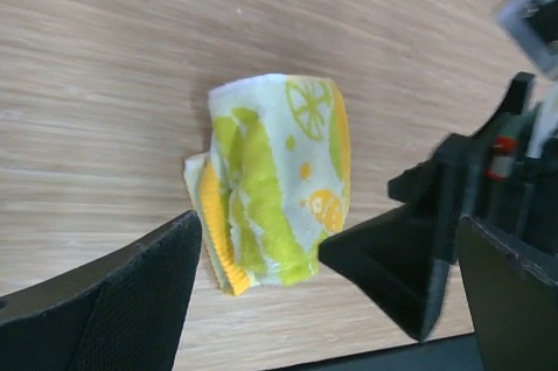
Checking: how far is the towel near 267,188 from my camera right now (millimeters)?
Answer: 278
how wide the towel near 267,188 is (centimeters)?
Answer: 11
